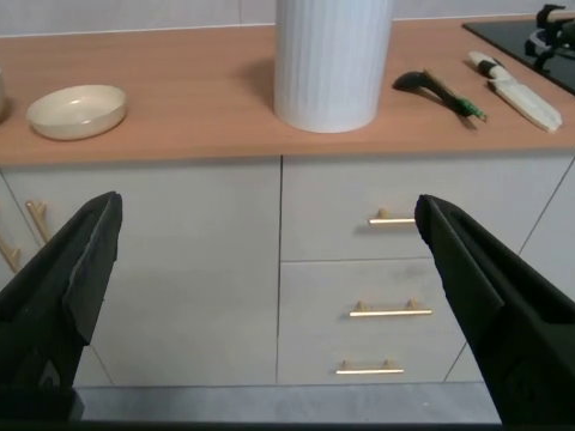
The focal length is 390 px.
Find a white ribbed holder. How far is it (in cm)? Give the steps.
Pixel: (332, 60)
Endpoints: (275, 64), (383, 67)
Size in the image = sqrt((383 - 275)^2 + (67 - 64)^2) = 108 px
Physical size ≈ 12.9 cm
Distance = focal length * physical size / size in the image = 390 * 12.9 / 108 = 46.6 cm
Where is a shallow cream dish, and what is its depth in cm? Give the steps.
Pixel: (77, 110)
Endpoints: (28, 119), (126, 105)
Size in the image = sqrt((126 - 28)^2 + (119 - 105)^2) = 99 px
Physical size ≈ 12.9 cm
Distance = focal length * physical size / size in the image = 390 * 12.9 / 99 = 50.8 cm
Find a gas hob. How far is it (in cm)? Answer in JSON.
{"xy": [563, 43], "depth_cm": 68.3}
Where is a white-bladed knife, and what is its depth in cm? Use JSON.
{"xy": [514, 91], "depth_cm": 54.9}
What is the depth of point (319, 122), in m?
0.48
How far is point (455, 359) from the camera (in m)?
0.86
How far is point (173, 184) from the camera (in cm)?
53.1
